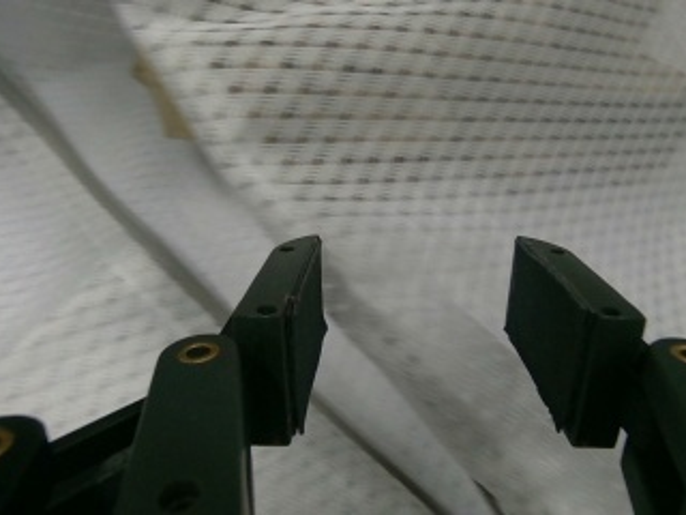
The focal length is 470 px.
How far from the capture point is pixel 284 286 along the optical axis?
84mm

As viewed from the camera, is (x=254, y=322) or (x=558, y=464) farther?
(x=558, y=464)

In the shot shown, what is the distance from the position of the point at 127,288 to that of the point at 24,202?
0.175ft

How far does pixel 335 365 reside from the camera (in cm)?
14.7

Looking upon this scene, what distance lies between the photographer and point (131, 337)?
0.499 feet

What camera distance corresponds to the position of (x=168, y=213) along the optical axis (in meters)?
0.177

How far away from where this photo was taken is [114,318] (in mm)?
155

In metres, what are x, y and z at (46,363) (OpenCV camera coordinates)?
(-0.089, 0.032, 0.146)

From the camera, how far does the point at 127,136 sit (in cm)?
19.3

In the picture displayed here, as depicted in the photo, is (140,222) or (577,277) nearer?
(577,277)

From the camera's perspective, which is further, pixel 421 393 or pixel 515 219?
pixel 515 219

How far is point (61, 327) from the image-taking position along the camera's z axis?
15.2cm

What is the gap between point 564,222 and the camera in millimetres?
186

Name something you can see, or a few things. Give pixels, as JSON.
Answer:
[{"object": "mesh bag", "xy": [459, 119]}]

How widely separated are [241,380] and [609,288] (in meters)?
0.063

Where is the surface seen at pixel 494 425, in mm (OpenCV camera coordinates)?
(43, 48, 130)

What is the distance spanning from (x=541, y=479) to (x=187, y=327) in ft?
0.373

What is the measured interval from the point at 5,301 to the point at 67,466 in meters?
0.113
